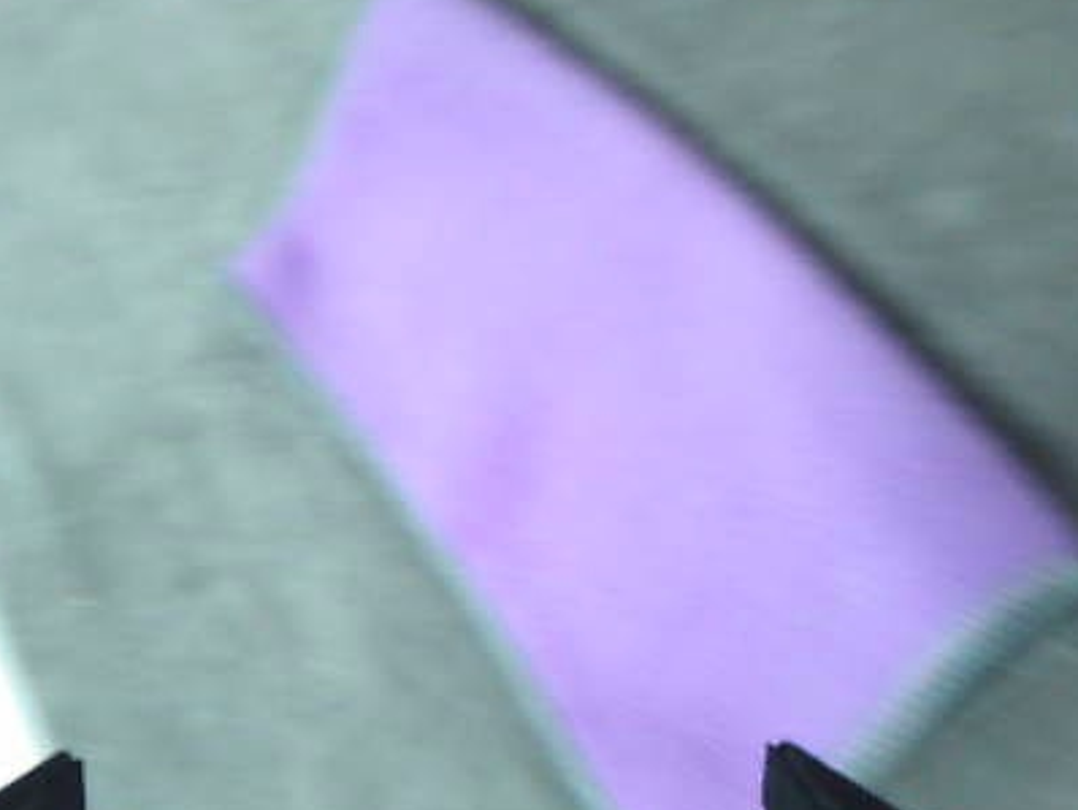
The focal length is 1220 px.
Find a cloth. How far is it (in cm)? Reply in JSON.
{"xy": [729, 526], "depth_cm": 26.4}
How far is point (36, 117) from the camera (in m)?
0.495
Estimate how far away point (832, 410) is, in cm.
25.0
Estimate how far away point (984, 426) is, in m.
0.246
